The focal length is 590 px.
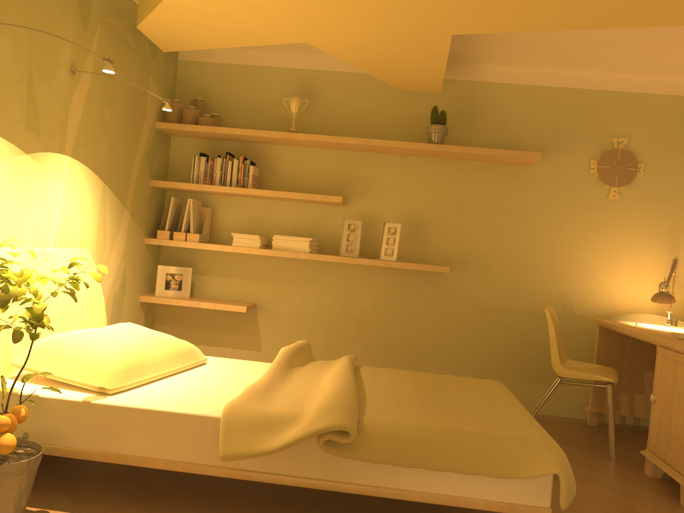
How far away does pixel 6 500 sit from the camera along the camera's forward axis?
1.87 metres

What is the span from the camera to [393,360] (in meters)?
4.24

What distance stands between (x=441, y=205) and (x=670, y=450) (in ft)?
6.81

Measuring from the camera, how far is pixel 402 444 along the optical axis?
2.02 m

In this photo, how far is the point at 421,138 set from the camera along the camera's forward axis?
166 inches

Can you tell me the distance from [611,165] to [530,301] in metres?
1.09

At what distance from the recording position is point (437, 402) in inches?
96.7

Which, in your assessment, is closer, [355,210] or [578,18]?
[578,18]

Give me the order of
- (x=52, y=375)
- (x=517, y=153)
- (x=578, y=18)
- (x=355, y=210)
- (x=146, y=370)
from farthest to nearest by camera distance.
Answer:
(x=355, y=210) > (x=517, y=153) > (x=578, y=18) > (x=146, y=370) > (x=52, y=375)

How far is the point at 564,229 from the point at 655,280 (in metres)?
0.71

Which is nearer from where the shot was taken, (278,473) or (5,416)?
(5,416)

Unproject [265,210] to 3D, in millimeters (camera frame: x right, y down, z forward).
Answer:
(-557, -333, 4314)

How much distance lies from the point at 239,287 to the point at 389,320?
1.12m

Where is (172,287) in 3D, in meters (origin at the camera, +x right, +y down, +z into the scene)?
(-1.19, 0.22, 4.15)

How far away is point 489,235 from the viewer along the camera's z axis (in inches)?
165

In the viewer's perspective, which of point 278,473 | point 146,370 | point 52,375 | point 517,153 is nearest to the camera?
point 278,473

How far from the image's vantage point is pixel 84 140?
3.17 meters

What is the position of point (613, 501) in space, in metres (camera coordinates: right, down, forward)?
(1.23, 1.11, 2.68)

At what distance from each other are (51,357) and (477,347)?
9.25ft

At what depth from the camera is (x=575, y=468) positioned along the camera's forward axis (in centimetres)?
308

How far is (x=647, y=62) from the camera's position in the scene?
3.80 metres

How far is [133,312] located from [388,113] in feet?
7.38
